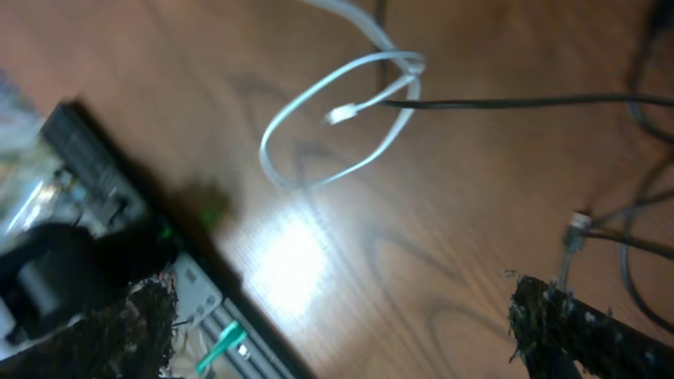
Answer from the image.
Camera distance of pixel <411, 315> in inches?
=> 14 in
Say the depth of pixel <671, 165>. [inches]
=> 11 in
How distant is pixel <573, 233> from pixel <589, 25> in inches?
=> 7 in
